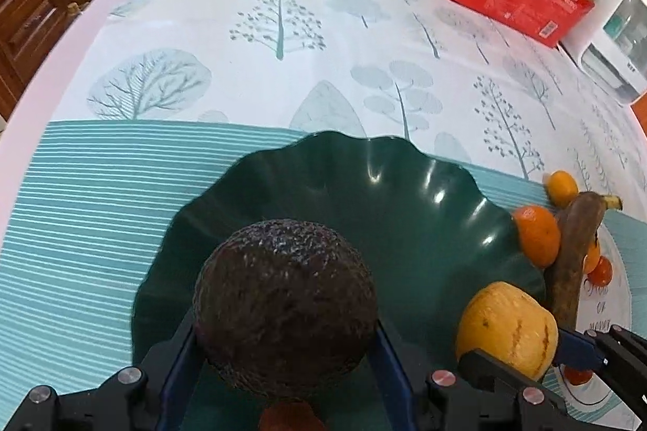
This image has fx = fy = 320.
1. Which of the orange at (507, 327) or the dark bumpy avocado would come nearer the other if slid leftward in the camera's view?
The orange
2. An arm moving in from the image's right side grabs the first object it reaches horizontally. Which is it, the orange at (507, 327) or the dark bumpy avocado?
The orange
